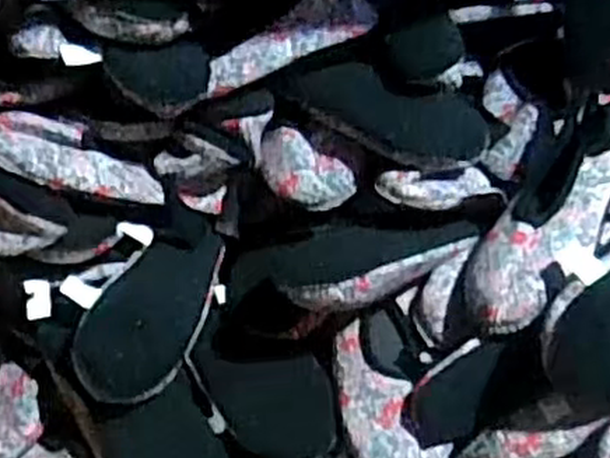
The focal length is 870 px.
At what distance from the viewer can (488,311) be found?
0.69m

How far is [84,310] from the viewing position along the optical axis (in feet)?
2.49

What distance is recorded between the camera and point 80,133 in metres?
0.77

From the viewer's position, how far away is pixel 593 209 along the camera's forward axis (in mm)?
713

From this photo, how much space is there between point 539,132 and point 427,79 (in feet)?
0.37

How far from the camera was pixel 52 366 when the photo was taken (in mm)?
791

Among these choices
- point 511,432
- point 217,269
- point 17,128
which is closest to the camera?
point 511,432

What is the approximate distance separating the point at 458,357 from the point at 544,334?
0.07m

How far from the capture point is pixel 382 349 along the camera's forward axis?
73.8 centimetres

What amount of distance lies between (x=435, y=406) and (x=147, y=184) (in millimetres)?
324

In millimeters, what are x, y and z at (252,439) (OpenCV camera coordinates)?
(-45, 181, 749)

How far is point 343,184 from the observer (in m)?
0.79

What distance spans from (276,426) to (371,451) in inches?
3.69

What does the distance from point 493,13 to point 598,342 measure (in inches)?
15.23

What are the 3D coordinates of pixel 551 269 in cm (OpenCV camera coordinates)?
(19.7, 3.2, 69.0)

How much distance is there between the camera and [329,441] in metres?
0.74

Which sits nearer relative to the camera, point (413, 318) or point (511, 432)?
point (511, 432)

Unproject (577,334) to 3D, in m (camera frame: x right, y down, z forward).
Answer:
(0.205, 0.079, 0.651)

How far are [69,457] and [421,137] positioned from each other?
422 millimetres

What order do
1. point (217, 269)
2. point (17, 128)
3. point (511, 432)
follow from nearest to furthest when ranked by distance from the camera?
point (511, 432)
point (17, 128)
point (217, 269)

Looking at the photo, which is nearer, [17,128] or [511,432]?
[511,432]

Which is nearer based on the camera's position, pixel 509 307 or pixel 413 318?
pixel 509 307

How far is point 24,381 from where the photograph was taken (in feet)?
2.66
